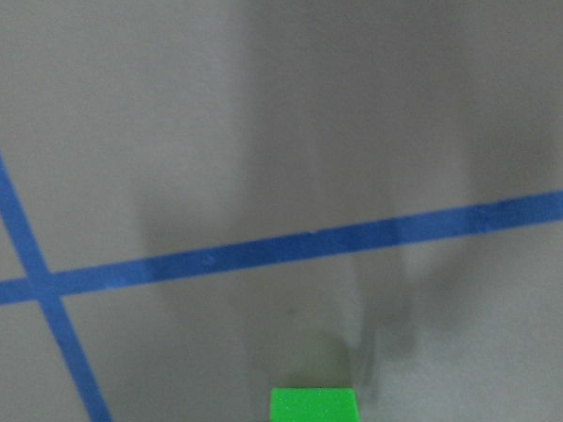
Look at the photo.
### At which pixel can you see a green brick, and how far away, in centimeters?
(315, 412), 15.5cm

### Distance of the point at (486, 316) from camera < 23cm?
Yep.

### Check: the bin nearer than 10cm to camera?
I can't find the bin in this picture.

